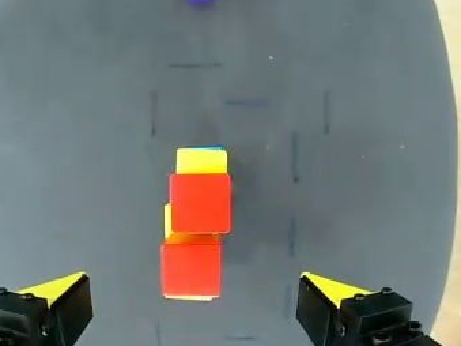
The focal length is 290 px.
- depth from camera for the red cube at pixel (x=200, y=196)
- The depth is 14.3 cm.
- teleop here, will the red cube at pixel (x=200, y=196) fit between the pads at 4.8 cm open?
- Yes.
